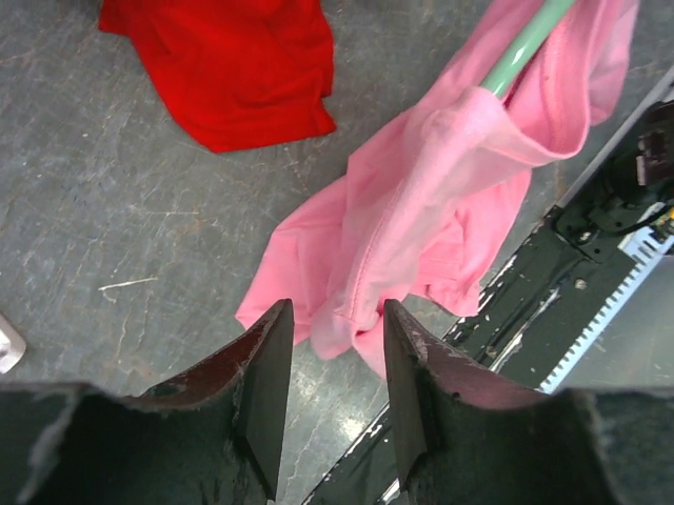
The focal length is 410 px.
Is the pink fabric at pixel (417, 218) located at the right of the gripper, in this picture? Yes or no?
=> yes
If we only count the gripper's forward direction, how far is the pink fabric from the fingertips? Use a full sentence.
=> Counting only the direction the gripper points, the pink fabric is ahead of the jaw tips by 6.3 centimetres.
